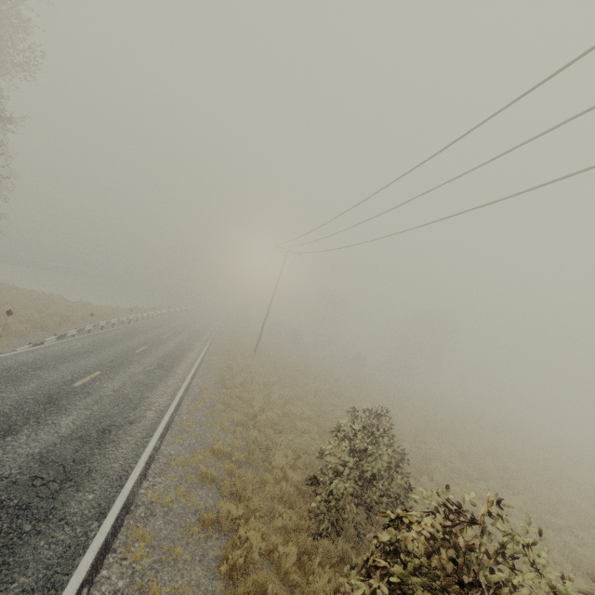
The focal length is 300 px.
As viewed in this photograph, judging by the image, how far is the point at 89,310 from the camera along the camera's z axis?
28016 millimetres

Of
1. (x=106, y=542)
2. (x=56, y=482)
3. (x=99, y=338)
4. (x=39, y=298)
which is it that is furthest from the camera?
(x=39, y=298)

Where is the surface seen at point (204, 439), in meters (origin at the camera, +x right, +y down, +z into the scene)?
(-3.40, 5.16, 10.83)

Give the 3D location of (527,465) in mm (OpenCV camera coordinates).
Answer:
(14514, 10585, 18766)

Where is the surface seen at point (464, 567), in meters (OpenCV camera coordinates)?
(2.35, 3.80, 4.18)

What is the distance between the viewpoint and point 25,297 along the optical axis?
2459 cm

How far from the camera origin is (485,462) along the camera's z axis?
17688 mm

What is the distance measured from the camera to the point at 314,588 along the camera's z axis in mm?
5777

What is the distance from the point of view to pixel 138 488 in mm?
7289

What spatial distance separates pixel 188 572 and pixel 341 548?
146 inches

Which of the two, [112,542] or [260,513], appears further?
[260,513]

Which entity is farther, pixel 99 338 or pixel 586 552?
pixel 99 338

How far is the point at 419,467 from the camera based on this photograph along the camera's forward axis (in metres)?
13.4

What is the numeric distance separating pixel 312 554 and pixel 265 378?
48.4ft

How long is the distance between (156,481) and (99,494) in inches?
59.3

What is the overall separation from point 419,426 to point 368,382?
1422 centimetres

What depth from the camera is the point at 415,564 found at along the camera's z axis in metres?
3.95

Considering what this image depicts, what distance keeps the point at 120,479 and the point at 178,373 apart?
33.3 feet

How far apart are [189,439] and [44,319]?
50.2ft

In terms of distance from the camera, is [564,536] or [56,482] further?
[564,536]

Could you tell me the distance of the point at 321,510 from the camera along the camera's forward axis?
289 inches

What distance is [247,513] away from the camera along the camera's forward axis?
7297mm

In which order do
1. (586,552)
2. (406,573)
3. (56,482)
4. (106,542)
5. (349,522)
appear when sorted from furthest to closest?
(586,552), (349,522), (56,482), (106,542), (406,573)
